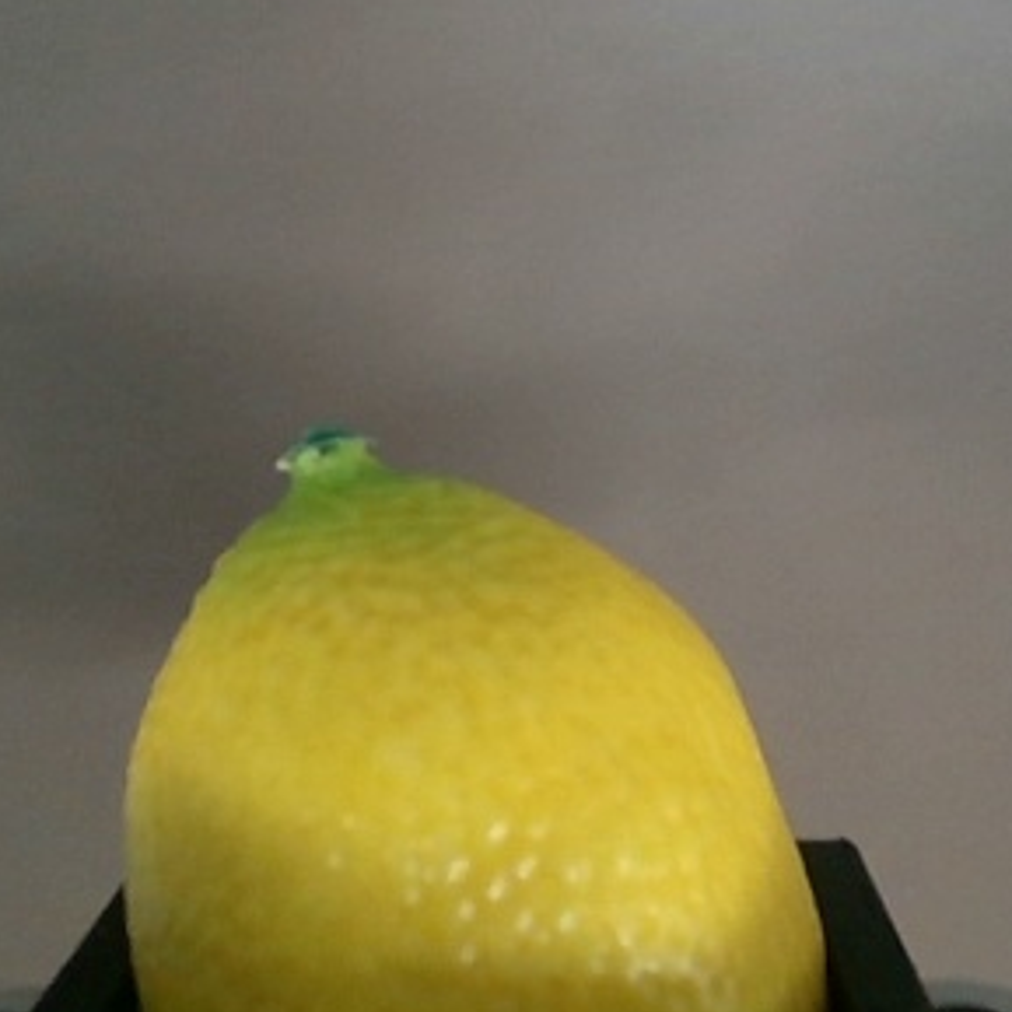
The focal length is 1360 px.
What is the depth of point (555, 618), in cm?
11.6
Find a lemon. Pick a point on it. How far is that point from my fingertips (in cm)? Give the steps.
Where the fingertips would meet: at (507, 884), depth ≈ 16.4 cm
Lemon: at (474, 936), depth ≈ 10.0 cm
Forward = object depth - fingertip depth = 10.0 - 16.4 = -6.4 cm
Right of the fingertips ≈ 0.2 cm
Down from the fingertips ≈ -1.9 cm
Total distance = √(forward² + right² + down²) = √((-6.4)² + 0.2² + (-1.9)²) = 6.7 cm
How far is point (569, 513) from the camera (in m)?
0.291
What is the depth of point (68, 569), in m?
0.286
